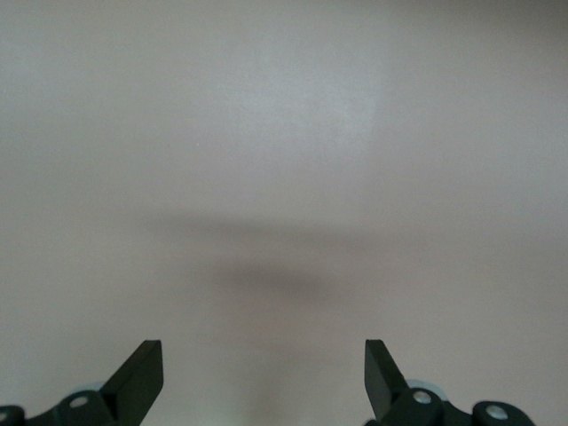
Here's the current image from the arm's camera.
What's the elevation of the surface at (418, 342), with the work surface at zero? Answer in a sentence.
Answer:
Measured up from the work surface, the surface at (418, 342) is at 0.0 cm.
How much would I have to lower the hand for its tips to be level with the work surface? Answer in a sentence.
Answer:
To bring its tips level with the work surface, the hand must descend 36.8 cm.
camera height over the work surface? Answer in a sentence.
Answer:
The lens's height over the work surface is 51.5 cm.
